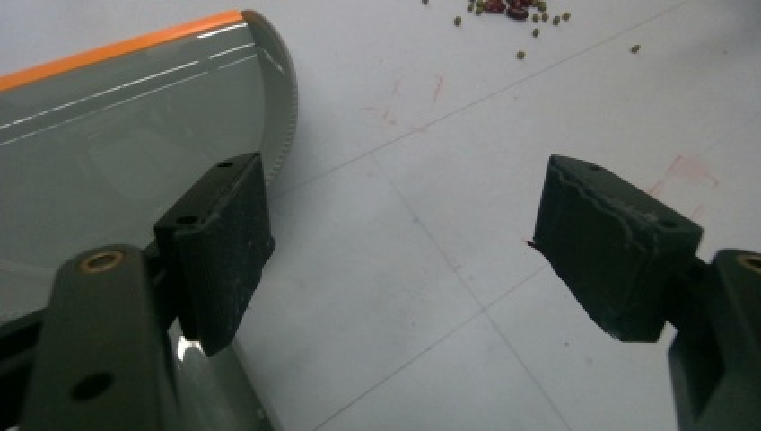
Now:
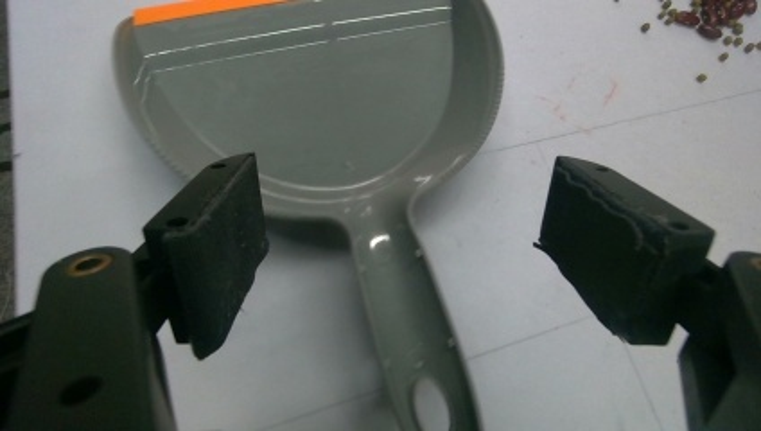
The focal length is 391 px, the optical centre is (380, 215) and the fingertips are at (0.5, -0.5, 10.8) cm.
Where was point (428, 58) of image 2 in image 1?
[238, 95]
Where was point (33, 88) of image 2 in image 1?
out of view
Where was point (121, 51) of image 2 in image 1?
out of view
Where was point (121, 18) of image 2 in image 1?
out of view
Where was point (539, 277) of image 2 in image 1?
[399, 296]
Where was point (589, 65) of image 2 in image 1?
[411, 66]
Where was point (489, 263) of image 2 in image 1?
[338, 296]
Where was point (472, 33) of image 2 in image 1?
[273, 61]
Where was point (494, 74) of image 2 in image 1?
[289, 99]
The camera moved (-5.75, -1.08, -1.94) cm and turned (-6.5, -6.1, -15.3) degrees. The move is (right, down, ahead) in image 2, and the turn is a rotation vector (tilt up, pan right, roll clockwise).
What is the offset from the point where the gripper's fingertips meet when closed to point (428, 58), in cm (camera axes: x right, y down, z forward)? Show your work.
Same point in image 1: (238, 95)
Lens distortion: small
With the camera's turn undone = (238, 95) rotated by (6.5, 6.1, 15.3) degrees = (320, 20)
Shift in x = 320 − 428 = -108 px
Pixels from centre = 320 − 380 = -60 px
Depth = (focal length × move right − pixels from centre × move ahead) / shift = (391 × (-5.75) − (-60) × (-1.94)) / (-108) = (-2248.25 − 116.4) / (-108) = -2364.65 / (-108) = 21.9 cm
Right of the camera = (x − centre x) × depth / focal length = (428 − 380) × 21.9 / 391 = 2.7 cm
Down from the camera = (y − centre y) × depth / focal length = (58 − 215) × 21.9 / 391 = -8.8 cm
Offset = (right, down, depth) − fingertips = (2.7, -8.8, 21.9) − (0.5, -0.5, 10.8) = (2.2, -8.3, 11.1) cm
Would the fingertips close on that exact spot? no
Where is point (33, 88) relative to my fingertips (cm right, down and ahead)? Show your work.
Same point in image 1: out of view, so can't triangulate
Estimated depth ≈ 18.5 cm
Right of the camera ≈ -16.6 cm
Down from the camera ≈ -6.1 cm
Offset = (right, down, depth) − fingertips = (-16.6, -6.1, 18.5) − (0.5, -0.5, 10.8) = (-17.1, -5.6, 7.7) cm
Would the fingertips close on that exact spot? no
